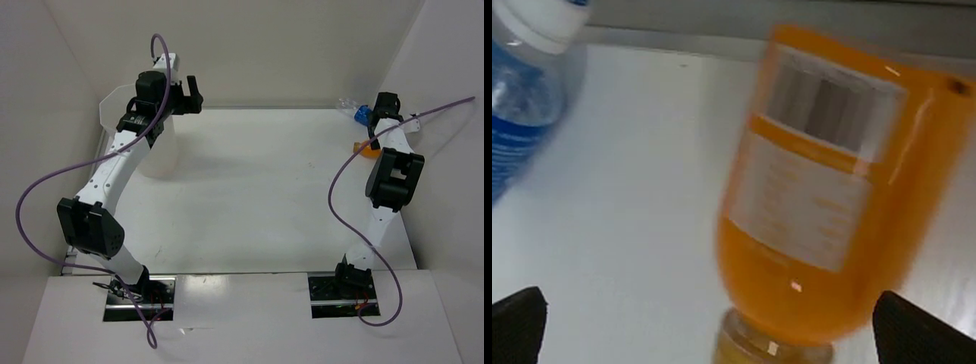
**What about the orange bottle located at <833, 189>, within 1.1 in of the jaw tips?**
no

